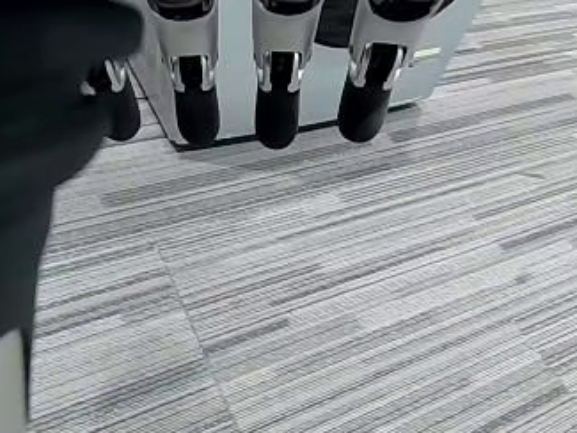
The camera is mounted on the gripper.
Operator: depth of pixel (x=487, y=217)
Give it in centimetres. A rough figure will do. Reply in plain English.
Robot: Approximately 100 cm.
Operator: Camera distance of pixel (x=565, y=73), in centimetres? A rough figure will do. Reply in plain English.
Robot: Estimated at 137 cm.
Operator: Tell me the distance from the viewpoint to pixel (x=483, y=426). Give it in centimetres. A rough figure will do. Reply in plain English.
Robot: Depth: 73 cm.
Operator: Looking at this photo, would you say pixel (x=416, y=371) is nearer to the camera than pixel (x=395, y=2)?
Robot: no
